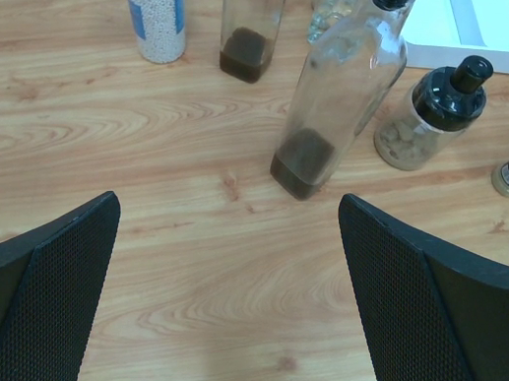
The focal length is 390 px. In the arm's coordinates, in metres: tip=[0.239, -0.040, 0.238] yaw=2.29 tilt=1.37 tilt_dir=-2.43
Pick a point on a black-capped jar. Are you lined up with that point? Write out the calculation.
Black-capped jar: pixel (426, 118)
Going straight down, the gripper lands at: (218, 296)
Error right in the image ≈ 0.185 m
Error up in the image ≈ 0.140 m
Image right, in the arm's axes = (cos(yaw), sin(yaw)) = (cos(2.29), sin(2.29)) = (-0.659, 0.752)
Image up, in the arm's axes = (-sin(yaw), cos(yaw)) = (-0.752, -0.659)
Move = error right × image right + error up × image up = 0.185 × (-0.659, 0.752) + 0.140 × (-0.752, -0.659) = (-0.227, 0.047) m
Target = tip + move = (0.239, -0.040) + (-0.227, 0.047) = (0.012, 0.007) m
Length of the move = √((-0.227)² + 0.047²) = 0.232 m
Lined up (within 0.02 m)? 0.232 ≥ 0.02, so no
